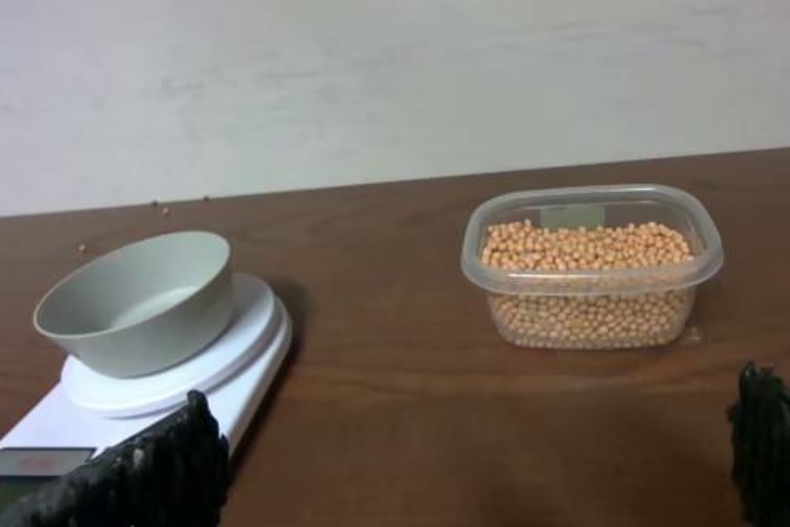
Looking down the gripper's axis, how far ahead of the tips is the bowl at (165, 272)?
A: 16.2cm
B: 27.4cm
B: 27.4cm
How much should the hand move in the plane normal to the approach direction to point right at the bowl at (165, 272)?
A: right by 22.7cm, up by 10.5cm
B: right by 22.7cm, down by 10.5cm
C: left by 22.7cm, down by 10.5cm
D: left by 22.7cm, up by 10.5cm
C: left by 22.7cm, down by 10.5cm
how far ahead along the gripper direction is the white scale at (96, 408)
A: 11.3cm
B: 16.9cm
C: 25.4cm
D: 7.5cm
B: 16.9cm
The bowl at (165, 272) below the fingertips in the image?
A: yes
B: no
B: no
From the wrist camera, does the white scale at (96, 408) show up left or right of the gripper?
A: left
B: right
A: left
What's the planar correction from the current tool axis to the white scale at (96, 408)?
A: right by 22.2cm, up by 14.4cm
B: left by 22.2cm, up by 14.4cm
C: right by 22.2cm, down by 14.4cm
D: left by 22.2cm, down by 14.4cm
D: left by 22.2cm, down by 14.4cm
